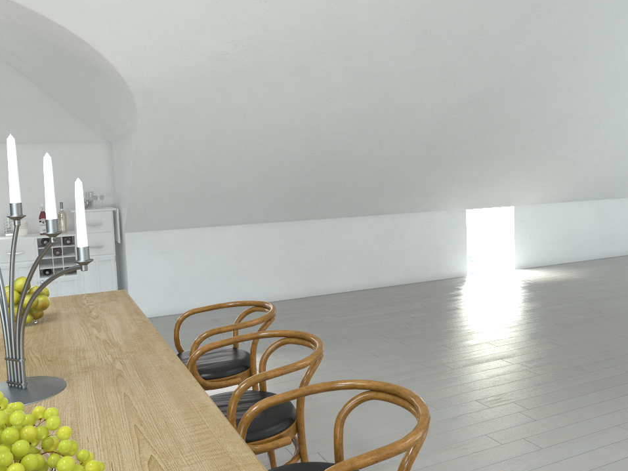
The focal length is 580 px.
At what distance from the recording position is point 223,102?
15.6 feet

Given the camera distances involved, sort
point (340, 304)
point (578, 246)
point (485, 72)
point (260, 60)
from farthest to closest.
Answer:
point (578, 246) → point (340, 304) → point (485, 72) → point (260, 60)

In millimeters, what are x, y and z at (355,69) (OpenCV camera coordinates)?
(347, -1392, 4851)

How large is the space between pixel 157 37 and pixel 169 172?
157 centimetres

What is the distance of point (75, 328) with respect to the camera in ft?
8.07

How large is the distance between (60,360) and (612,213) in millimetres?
8906

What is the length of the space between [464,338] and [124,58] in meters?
3.46

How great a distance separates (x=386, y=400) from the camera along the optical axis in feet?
6.10

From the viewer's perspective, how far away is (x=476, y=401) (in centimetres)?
355

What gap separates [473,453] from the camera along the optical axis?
290cm

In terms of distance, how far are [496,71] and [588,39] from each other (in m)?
0.91

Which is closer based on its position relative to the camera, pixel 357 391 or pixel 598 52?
pixel 357 391

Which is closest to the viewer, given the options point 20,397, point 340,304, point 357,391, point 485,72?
point 20,397

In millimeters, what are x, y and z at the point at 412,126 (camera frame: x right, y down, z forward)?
(985, -1093, 5785)

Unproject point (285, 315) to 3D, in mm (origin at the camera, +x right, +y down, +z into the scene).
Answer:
(-288, 822, 5980)

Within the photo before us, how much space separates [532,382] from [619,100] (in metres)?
4.15

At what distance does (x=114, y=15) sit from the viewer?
377cm

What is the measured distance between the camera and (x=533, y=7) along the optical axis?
189 inches

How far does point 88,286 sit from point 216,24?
130 inches

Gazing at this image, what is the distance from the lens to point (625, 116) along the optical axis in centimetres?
683

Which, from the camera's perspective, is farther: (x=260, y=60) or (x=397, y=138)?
(x=397, y=138)

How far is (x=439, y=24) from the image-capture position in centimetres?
467

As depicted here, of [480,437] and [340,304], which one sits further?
[340,304]
